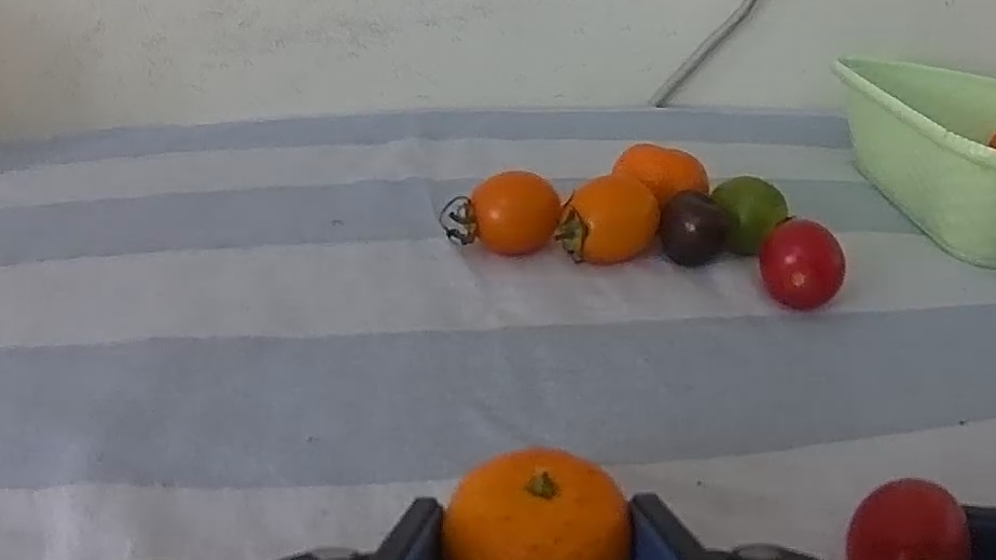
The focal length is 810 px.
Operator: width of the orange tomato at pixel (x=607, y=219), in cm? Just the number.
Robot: 3.2
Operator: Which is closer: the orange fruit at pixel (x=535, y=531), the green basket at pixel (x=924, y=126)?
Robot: orange fruit
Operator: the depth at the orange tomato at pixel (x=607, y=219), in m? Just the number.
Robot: 0.266
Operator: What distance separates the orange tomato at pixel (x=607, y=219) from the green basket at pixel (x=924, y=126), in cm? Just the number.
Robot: 13.9
